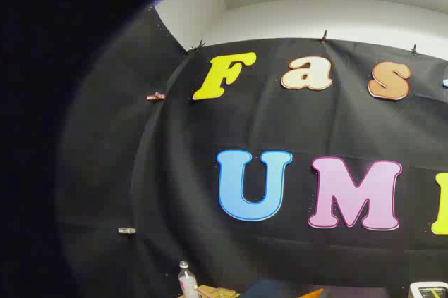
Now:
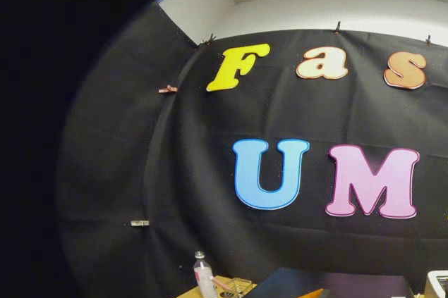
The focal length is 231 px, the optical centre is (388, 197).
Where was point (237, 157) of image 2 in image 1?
[221, 168]
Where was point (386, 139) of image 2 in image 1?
[370, 151]
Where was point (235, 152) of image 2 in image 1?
[219, 163]
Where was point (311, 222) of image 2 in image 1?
[294, 233]
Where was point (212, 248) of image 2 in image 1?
[196, 258]
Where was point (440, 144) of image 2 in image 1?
[423, 155]
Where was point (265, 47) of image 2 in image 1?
[252, 56]
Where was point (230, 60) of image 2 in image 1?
[217, 68]
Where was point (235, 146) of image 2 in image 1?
[220, 156]
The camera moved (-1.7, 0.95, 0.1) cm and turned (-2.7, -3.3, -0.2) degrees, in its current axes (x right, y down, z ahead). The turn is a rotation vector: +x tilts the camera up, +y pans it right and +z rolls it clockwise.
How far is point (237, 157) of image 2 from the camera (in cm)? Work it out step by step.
In image 1: (221, 168)
Lens distortion: too large to triangulate
Estimated depth: about 78.4 cm
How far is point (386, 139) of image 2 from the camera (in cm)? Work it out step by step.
In image 1: (370, 151)
Lens distortion: too large to triangulate
Estimated depth: about 90.8 cm
